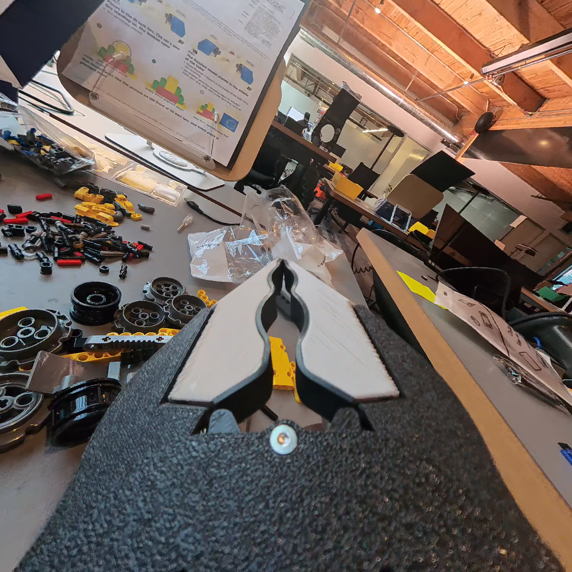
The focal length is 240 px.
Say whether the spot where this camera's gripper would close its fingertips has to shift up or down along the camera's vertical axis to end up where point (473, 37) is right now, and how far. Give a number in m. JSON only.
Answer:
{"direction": "up", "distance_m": 4.026}

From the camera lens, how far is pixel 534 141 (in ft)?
13.950

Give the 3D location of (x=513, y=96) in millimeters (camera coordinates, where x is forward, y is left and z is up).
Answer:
(4182, -3964, 3299)

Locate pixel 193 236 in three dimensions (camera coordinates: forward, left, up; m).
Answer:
(0.339, 0.131, 0.069)

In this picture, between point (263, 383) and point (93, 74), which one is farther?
point (93, 74)

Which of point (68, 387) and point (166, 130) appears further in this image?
point (166, 130)

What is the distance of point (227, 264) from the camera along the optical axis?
0.303 m

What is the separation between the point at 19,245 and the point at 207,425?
26.4cm

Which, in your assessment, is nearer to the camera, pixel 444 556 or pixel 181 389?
pixel 444 556

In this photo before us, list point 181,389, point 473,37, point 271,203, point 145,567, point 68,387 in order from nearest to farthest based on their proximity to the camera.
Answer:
point 145,567, point 181,389, point 68,387, point 271,203, point 473,37

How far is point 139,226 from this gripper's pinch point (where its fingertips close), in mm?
252

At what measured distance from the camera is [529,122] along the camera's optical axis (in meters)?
4.350

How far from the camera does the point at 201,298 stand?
0.251 meters

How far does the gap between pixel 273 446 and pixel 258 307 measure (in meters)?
0.053

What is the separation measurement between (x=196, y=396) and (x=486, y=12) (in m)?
5.812

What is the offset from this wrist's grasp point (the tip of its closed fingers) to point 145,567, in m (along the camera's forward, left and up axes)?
(-0.116, 0.021, -0.057)

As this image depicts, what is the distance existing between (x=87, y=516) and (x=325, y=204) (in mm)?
2135

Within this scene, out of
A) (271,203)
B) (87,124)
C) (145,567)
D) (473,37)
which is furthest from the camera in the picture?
(473,37)

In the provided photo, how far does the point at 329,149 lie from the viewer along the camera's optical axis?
6.061ft

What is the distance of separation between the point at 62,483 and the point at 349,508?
151 millimetres

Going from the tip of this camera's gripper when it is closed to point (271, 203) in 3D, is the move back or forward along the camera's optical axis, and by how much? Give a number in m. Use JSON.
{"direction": "forward", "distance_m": 0.218}

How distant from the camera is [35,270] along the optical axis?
19.4 cm

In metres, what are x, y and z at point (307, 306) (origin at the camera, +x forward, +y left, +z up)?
(0.097, -0.009, -0.008)

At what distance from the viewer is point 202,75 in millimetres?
443

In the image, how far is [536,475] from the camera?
0.176 meters

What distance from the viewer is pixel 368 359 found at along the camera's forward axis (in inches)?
2.95

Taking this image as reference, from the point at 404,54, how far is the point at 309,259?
6980mm
